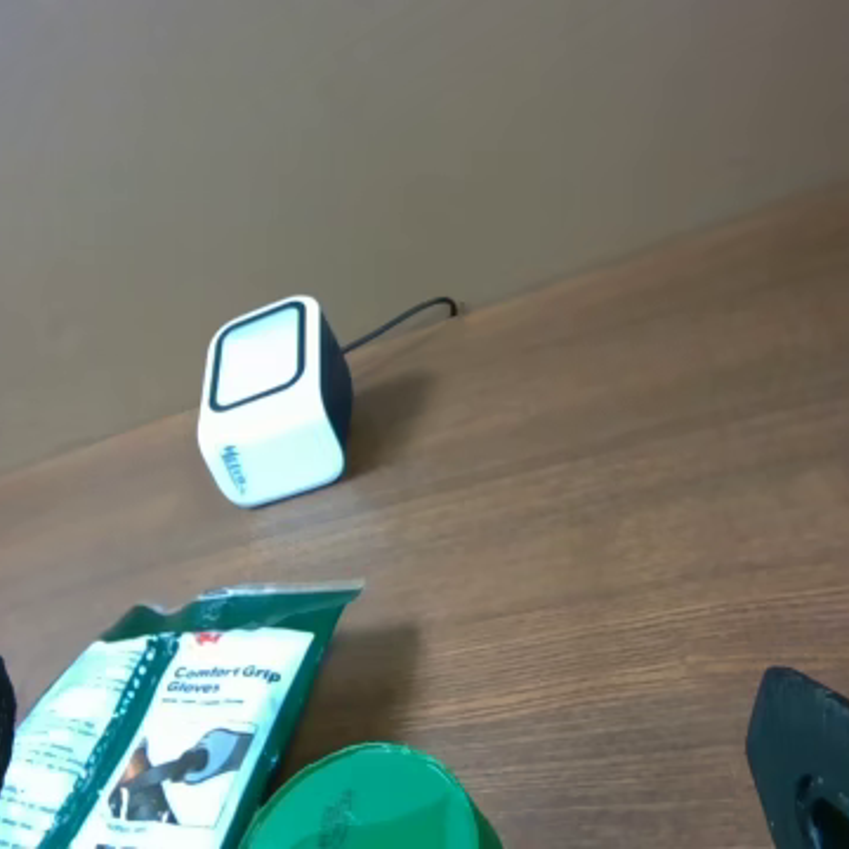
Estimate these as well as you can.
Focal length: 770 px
Q: From the camera's view, a person staring at the package at [156, 729] hears 'look at the green lid at [376, 798]'. Which way do they turn, right or left?
A: right
Q: Would the package at [156, 729] need a longer hook than the green lid at [376, 798] to pull it in to the camera?
A: yes
Q: If the green lid at [376, 798]'s image x-coordinate (increasing rightward) were mistakenly reported using the package at [156, 729]'s, would the value be too large or too small?
A: too small
